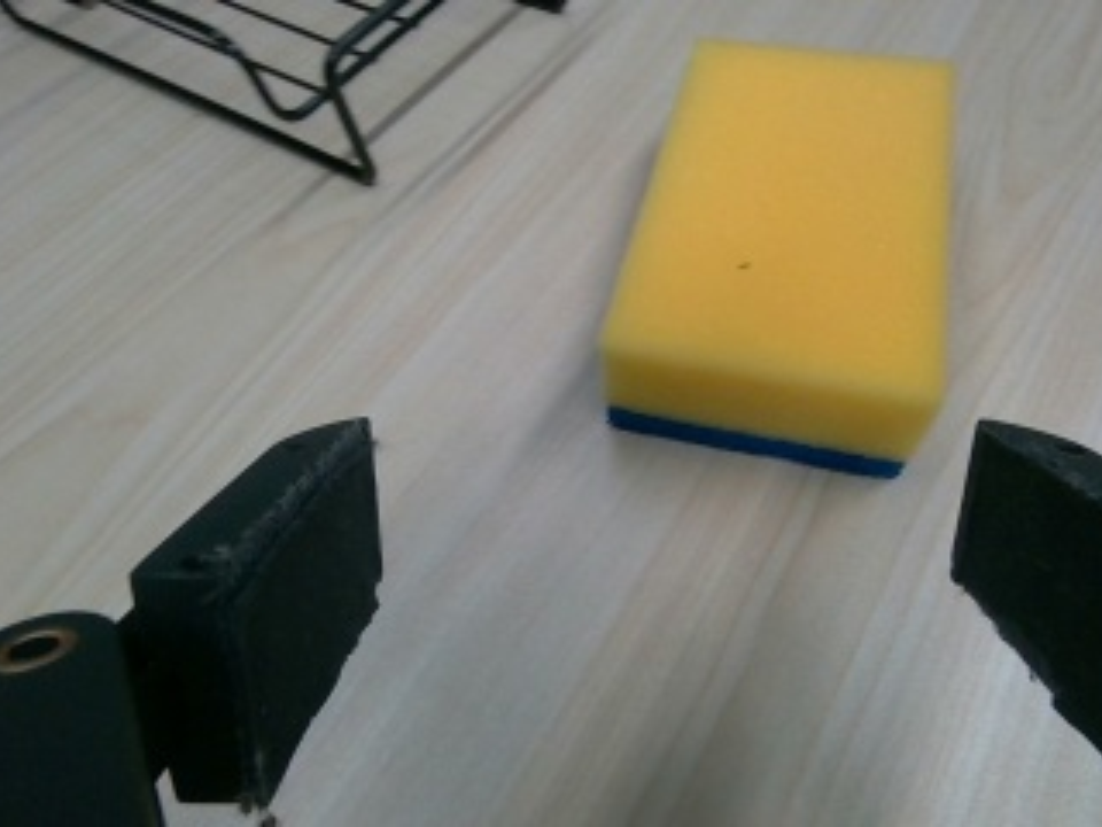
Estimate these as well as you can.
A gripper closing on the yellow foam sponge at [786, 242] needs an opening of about 0.067 m.
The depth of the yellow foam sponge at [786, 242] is 0.164 m.
